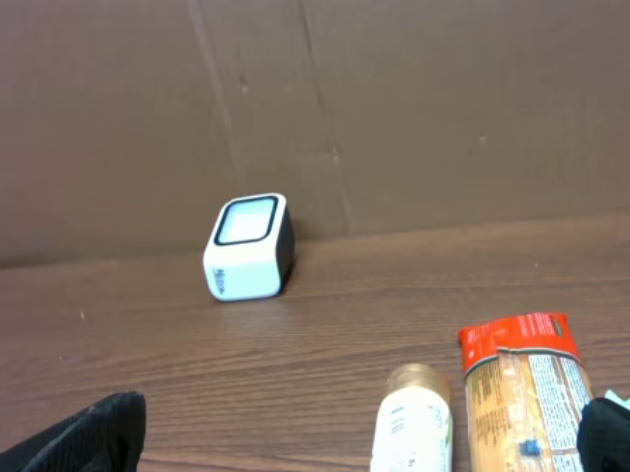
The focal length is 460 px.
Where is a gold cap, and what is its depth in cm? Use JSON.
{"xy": [415, 374], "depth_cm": 30.5}
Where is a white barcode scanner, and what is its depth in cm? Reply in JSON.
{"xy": [248, 254], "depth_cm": 52.4}
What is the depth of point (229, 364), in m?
0.435
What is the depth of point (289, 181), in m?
0.650
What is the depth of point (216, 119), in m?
0.630
